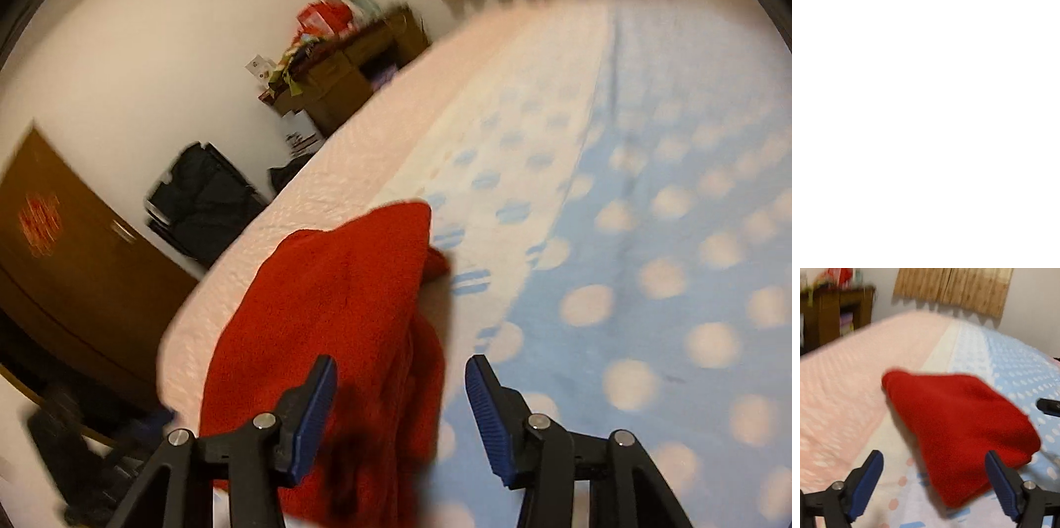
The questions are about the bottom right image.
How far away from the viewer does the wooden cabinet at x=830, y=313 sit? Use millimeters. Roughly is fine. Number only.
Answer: 1269
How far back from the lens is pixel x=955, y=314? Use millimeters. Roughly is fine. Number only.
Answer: 2018
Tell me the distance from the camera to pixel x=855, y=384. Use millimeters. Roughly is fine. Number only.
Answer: 347
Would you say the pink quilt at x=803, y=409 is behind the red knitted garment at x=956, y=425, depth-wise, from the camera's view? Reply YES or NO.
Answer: YES
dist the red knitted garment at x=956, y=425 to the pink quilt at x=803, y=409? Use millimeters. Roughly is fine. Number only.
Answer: 286
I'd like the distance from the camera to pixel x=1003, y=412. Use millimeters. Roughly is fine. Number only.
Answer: 203
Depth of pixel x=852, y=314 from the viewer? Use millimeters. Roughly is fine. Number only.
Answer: 1787
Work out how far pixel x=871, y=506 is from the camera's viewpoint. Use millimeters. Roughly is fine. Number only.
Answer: 157
